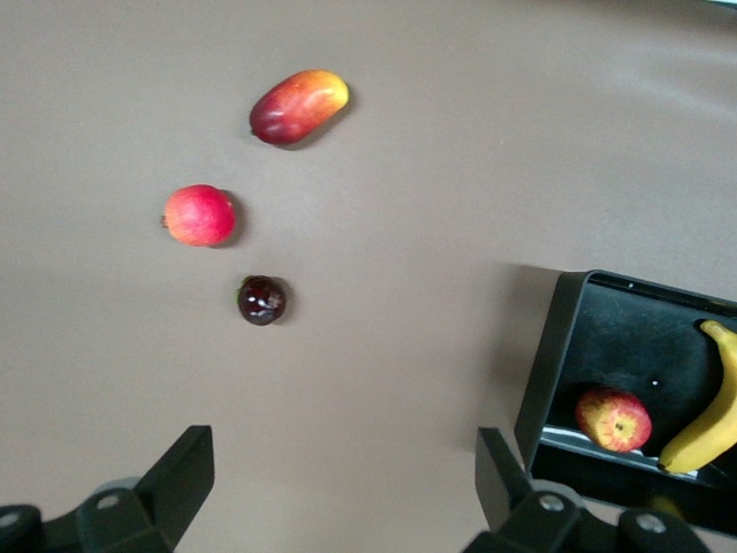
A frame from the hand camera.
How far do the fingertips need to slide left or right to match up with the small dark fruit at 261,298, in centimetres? Left 12.2 cm.
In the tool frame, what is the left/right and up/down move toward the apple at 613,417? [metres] Right 0.280 m / down 0.120 m.
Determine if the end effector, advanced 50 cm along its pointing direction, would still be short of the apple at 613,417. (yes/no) No.
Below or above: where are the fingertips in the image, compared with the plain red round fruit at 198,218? Below.
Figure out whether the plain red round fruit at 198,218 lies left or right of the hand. Left.
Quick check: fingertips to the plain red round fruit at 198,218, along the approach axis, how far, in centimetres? 36.0 cm.
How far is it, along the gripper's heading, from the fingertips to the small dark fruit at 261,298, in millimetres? 371 mm.
